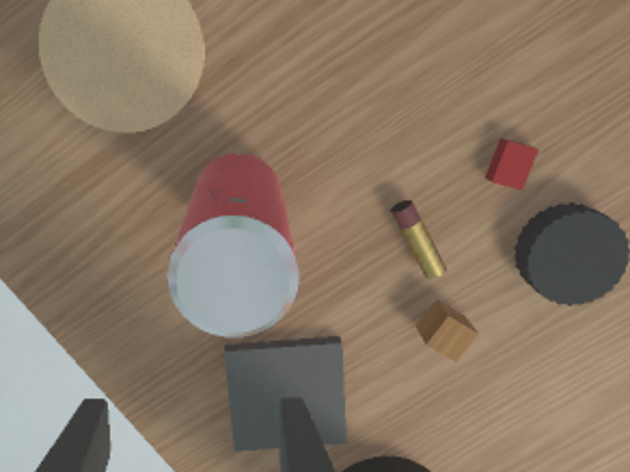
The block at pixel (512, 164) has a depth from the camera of 357 mm.
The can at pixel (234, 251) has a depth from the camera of 225 mm.
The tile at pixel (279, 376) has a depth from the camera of 390 mm.
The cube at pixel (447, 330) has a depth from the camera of 375 mm.
